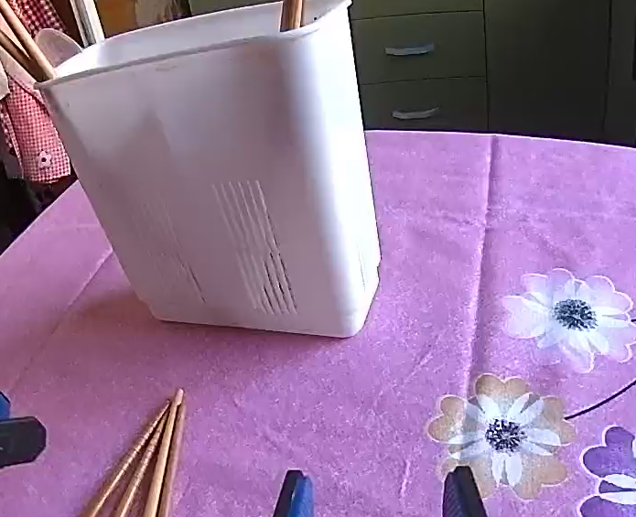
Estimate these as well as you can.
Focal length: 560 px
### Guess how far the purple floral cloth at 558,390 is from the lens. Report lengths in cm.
About 23.2 cm from the camera.

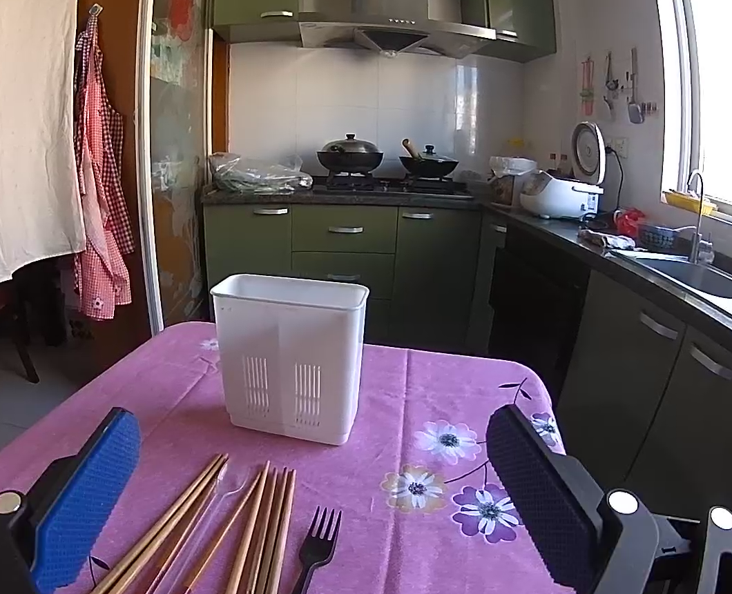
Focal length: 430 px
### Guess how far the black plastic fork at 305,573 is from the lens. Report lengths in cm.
About 26.8 cm from the camera.

